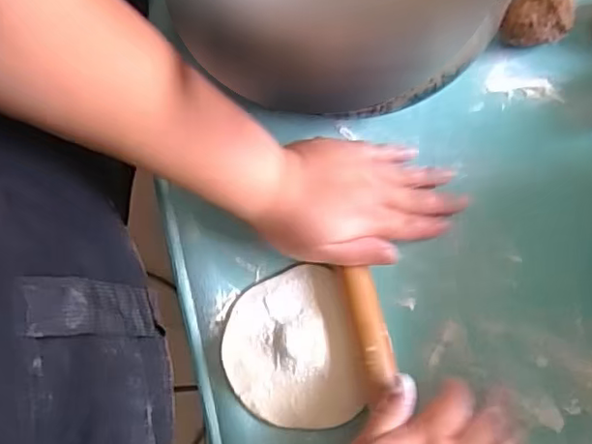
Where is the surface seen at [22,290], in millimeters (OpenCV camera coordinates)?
(-118, 30, 262)

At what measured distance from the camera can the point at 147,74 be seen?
1.080ft

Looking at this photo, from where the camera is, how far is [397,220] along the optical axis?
41.7 centimetres

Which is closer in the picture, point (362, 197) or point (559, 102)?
point (362, 197)

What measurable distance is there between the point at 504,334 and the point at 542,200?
10.7cm

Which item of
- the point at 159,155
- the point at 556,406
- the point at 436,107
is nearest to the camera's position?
the point at 159,155

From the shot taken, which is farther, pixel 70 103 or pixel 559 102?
pixel 559 102

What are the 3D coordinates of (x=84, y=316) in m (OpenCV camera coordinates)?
(-0.104, 0.047, 0.296)

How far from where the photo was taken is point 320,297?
0.43 m

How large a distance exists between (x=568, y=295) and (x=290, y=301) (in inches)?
8.03

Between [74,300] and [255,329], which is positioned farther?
[255,329]

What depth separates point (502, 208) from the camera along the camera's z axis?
44.5 cm

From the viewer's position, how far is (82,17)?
0.30m

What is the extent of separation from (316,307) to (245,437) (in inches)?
4.13

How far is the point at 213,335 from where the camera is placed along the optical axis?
43.3 centimetres

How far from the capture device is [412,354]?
41.9 centimetres

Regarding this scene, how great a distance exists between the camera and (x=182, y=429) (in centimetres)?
80.9

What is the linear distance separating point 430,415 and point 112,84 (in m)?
0.26

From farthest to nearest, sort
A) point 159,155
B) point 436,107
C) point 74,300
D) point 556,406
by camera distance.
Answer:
point 436,107, point 556,406, point 159,155, point 74,300

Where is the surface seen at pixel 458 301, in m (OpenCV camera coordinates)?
(0.118, 0.058, 0.429)

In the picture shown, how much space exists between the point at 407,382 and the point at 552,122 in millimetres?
240

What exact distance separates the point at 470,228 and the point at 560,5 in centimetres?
17.5

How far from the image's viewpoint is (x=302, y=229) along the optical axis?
388 millimetres
